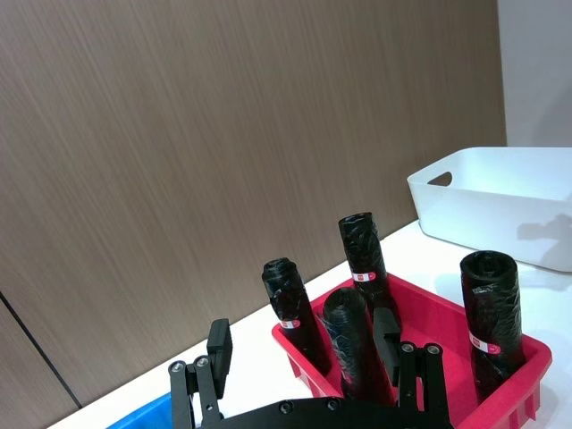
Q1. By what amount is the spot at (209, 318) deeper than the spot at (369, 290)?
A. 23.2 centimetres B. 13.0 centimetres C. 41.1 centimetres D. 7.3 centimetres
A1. B. 13.0 centimetres

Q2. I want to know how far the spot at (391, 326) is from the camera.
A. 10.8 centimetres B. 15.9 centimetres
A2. B. 15.9 centimetres

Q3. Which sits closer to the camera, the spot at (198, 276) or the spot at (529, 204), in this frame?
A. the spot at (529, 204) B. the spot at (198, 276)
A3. A. the spot at (529, 204)

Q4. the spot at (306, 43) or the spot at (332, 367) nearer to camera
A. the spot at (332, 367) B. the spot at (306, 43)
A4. A. the spot at (332, 367)

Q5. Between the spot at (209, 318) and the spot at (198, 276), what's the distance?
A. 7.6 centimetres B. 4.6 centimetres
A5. A. 7.6 centimetres

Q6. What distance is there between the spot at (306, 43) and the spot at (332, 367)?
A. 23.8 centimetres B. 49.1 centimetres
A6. B. 49.1 centimetres

